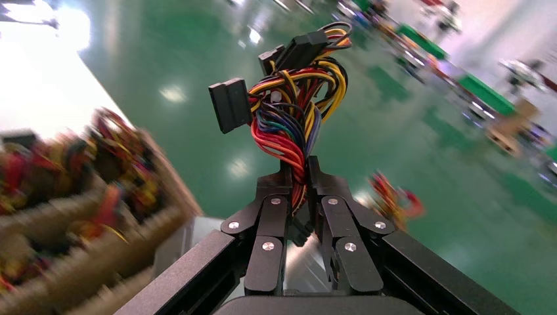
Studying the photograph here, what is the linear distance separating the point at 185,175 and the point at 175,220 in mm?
1272

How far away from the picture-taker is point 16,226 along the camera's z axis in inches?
14.43

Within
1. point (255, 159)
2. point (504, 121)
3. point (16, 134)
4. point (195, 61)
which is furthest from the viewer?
point (504, 121)

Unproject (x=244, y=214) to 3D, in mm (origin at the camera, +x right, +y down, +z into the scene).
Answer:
(-14, 21, 109)

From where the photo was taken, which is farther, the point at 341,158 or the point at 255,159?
the point at 341,158

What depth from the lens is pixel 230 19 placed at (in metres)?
3.483

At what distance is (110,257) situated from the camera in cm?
42.1

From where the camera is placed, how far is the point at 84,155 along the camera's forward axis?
0.425 m

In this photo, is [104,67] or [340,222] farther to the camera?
[104,67]

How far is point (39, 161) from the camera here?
15.79 inches

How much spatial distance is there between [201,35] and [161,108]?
131.2cm

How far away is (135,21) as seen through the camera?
2603 millimetres

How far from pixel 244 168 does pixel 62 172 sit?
1480 millimetres

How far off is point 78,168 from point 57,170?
1.16 inches

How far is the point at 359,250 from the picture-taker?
0.283 ft

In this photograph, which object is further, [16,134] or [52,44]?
[52,44]

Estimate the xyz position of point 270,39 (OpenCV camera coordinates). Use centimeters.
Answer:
(-11.7, -151.2, 356.3)

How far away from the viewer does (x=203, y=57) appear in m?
2.641

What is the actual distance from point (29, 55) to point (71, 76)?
13.4 cm

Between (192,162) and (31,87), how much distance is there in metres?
1.010

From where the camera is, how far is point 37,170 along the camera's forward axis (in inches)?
15.69

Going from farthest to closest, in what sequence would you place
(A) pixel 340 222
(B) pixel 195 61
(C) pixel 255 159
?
1. (B) pixel 195 61
2. (C) pixel 255 159
3. (A) pixel 340 222

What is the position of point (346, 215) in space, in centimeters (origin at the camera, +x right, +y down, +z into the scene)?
(2.4, 2.0, 10.5)
